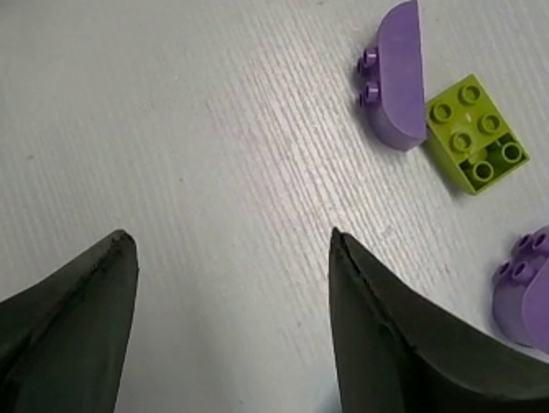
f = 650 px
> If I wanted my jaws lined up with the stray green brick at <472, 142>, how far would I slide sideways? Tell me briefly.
Roughly 4.0in right for the stray green brick at <472, 142>.
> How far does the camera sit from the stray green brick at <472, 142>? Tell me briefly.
Somewhere near 11.4in.
